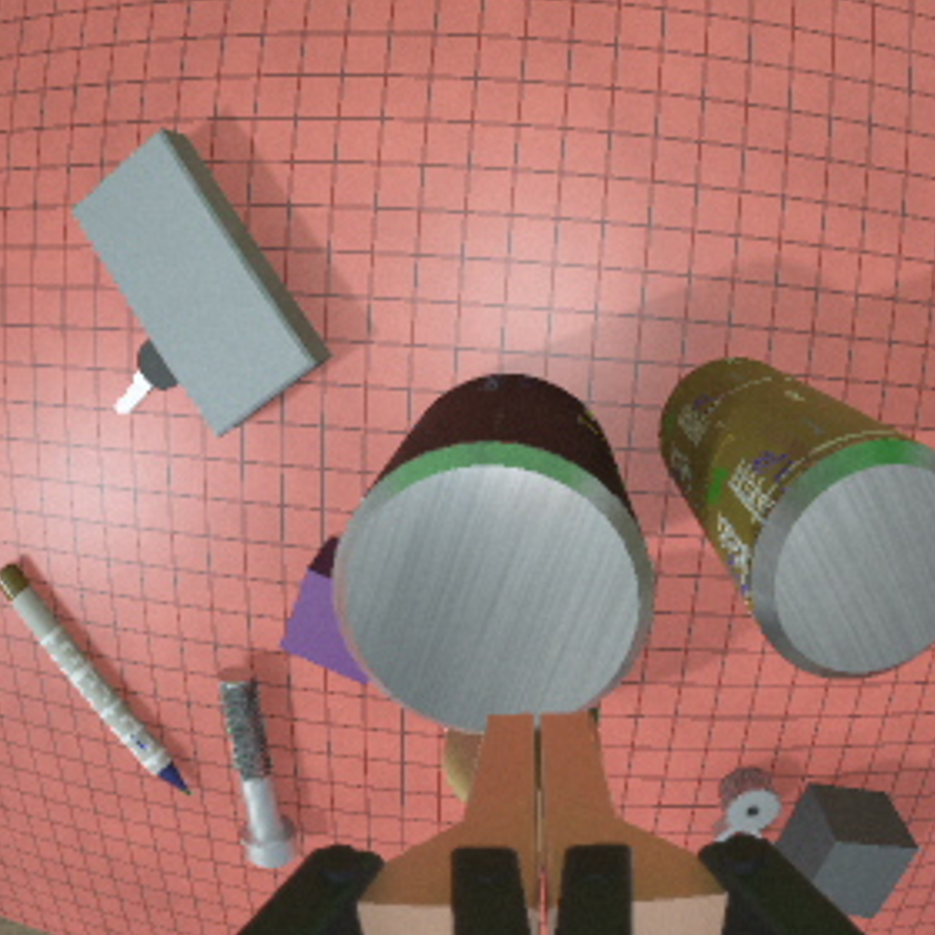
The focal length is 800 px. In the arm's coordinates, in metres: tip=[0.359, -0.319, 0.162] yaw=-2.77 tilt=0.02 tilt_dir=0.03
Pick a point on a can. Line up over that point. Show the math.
Can: pixel (495, 562)
Going straight down, the gripper lands at: (538, 584)
Error right in the image ≈ -0.010 m
Error up in the image ≈ 0.006 m
Image right, in the arm's axes = (cos(yaw), sin(yaw)) = (cos(-2.77), sin(-2.77)) = (-0.932, -0.363)
Image up, in the arm's axes = (-sin(yaw), cos(yaw)) = (0.363, -0.932)
Move = error right × image right + error up × image up = -0.010 × (-0.932, -0.363) + 0.006 × (0.363, -0.932) = (0.011, -0.002) m
Target = tip + move = (0.359, -0.319) + (0.011, -0.002) = (0.370, -0.321) m
Length of the move = √(0.011² + (-0.002)²) = 0.011 m
Lined up before the move (within 0.02 m)? 0.011 < 0.02, so yes
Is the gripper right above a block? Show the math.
Block: pixel (198, 282)
Going straight down, the gripper lands at: (538, 584)
Error right in the image ≈ -0.110 m
Error up in the image ≈ 0.068 m
Image right, in the arm's axes = (cos(yaw), sin(yaw)) = (cos(-2.77), sin(-2.77)) = (-0.932, -0.363)
Image up, in the arm's axes = (-sin(yaw), cos(yaw)) = (0.363, -0.932)
Move = error right × image right + error up × image up = -0.110 × (-0.932, -0.363) + 0.068 × (0.363, -0.932) = (0.127, -0.023) m
Target = tip + move = (0.359, -0.319) + (0.127, -0.023) = (0.486, -0.342) m
Length of the move = √(0.127² + (-0.023)²) = 0.129 m
Lined up (within 0.02 m)? 0.129 ≥ 0.02, so no
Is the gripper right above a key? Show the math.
Key: pixel (145, 379)
Going straight down, the gripper lands at: (538, 584)
Error right in the image ≈ -0.145 m
Error up in the image ≈ 0.034 m
Image right, in the arm's axes = (cos(yaw), sin(yaw)) = (cos(-2.77), sin(-2.77)) = (-0.932, -0.363)
Image up, in the arm's axes = (-sin(yaw), cos(yaw)) = (0.363, -0.932)
Move = error right × image right + error up × image up = -0.145 × (-0.932, -0.363) + 0.034 × (0.363, -0.932) = (0.147, 0.021) m
Target = tip + move = (0.359, -0.319) + (0.147, 0.021) = (0.506, -0.298) m
Length of the move = √(0.147² + 0.021²) = 0.148 m
Lined up (within 0.02 m)? 0.148 ≥ 0.02, so no
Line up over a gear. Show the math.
Gear: pixel (749, 799)
Going straight down, the gripper lands at: (538, 584)
Error right in the image ≈ 0.082 m
Error up in the image ≈ -0.140 m
Image right, in the arm's axes = (cos(yaw), sin(yaw)) = (cos(-2.77), sin(-2.77)) = (-0.932, -0.363)
Image up, in the arm's axes = (-sin(yaw), cos(yaw)) = (0.363, -0.932)
Move = error right × image right + error up × image up = 0.082 × (-0.932, -0.363) + (-0.140) × (0.363, -0.932) = (-0.127, 0.101) m
Target = tip + move = (0.359, -0.319) + (-0.127, 0.101) = (0.232, -0.218) m
Length of the move = √((-0.127)² + 0.101²) = 0.162 m
Lined up before the move (within 0.02 m)? 0.162 ≥ 0.02, so no
